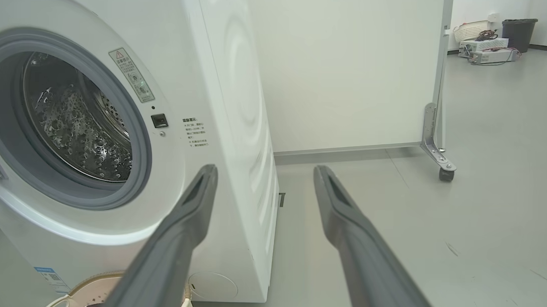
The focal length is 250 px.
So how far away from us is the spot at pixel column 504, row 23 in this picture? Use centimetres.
197.3 centimetres.
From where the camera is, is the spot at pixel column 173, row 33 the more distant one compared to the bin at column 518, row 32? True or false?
False.
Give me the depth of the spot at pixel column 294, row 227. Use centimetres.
72.9 centimetres.
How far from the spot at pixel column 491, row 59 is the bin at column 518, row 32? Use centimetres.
34.1 centimetres.
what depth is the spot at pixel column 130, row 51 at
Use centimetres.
29.6 centimetres.
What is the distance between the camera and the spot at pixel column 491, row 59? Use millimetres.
1936 millimetres.
